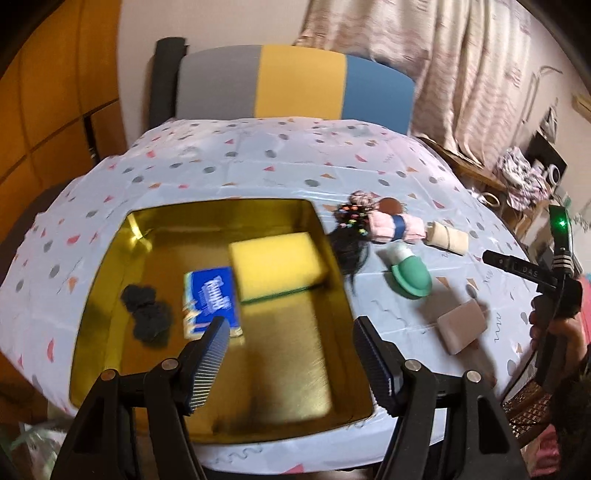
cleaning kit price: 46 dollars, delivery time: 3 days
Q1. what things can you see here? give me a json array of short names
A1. ["gold tray", "yellow sponge", "blue packet", "black fuzzy item", "patterned tablecloth", "curtain", "robot gripper", "handheld device with a green light"]

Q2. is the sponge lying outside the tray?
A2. no, it's inside the tray.

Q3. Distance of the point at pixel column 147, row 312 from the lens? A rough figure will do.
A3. around 20 centimeters

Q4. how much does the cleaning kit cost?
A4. the cleaning kit costs 46 dollars.

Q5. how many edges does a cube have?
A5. twelve edges

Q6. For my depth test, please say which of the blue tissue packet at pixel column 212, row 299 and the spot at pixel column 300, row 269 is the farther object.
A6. the spot at pixel column 300, row 269

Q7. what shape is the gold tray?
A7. it's a rectangle with rounded corners.

